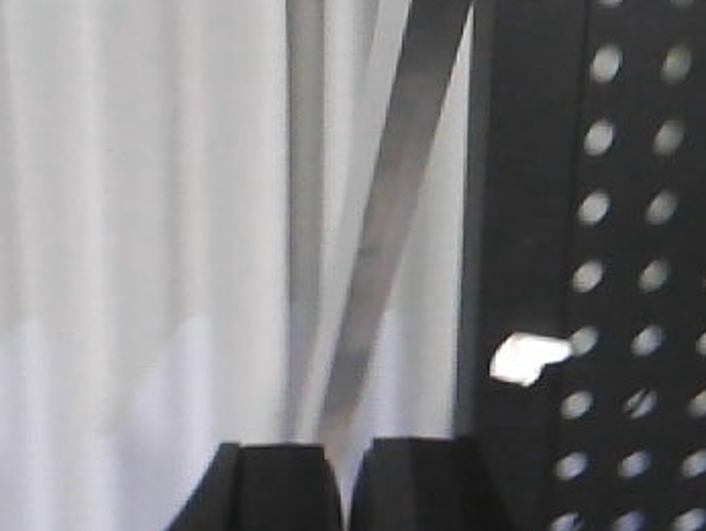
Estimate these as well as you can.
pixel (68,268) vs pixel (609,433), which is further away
Pixel (68,268) is deeper.

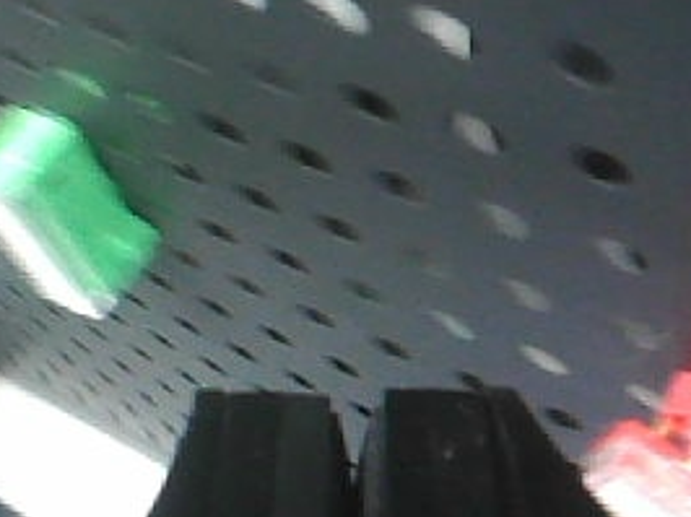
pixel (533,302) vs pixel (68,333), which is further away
Pixel (68,333) is deeper.

